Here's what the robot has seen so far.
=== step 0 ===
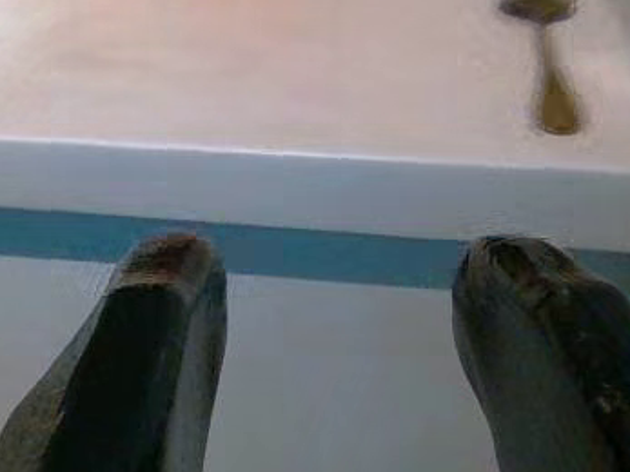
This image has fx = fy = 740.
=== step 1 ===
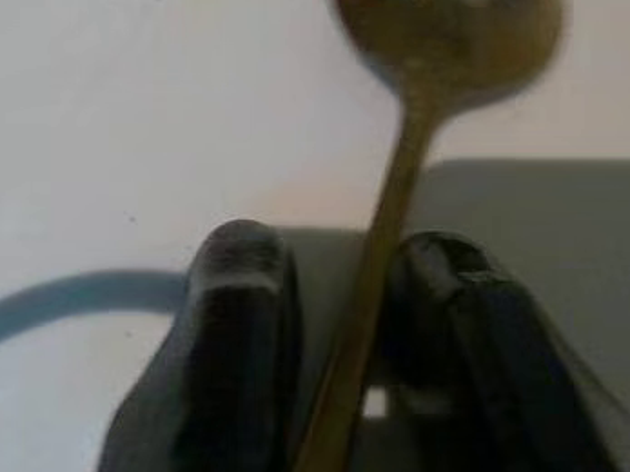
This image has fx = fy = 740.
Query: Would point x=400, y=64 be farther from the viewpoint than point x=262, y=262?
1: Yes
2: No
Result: 1: Yes
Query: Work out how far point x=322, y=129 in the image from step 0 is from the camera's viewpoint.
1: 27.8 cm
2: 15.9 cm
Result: 1: 27.8 cm
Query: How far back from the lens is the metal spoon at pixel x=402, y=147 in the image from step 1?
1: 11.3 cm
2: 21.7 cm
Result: 1: 11.3 cm
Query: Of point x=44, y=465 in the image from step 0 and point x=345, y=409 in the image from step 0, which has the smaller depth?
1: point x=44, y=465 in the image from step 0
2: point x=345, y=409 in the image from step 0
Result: 1: point x=44, y=465 in the image from step 0
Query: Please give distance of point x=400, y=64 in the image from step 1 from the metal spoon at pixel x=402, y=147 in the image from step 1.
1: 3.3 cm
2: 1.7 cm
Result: 2: 1.7 cm
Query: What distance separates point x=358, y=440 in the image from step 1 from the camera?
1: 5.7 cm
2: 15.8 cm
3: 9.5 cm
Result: 3: 9.5 cm
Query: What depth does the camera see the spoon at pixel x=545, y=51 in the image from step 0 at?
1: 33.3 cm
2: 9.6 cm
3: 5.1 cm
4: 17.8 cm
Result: 1: 33.3 cm
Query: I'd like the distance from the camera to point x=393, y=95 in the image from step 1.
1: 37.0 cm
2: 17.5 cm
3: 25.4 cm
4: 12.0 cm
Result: 4: 12.0 cm
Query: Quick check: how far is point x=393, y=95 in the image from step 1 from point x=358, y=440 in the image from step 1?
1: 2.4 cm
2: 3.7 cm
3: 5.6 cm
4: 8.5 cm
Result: 3: 5.6 cm
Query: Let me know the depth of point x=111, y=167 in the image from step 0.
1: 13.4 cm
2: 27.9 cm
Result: 2: 27.9 cm
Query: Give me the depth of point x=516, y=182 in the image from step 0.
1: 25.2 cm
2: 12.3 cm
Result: 1: 25.2 cm
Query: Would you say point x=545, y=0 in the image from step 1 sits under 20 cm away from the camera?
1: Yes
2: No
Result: 1: Yes
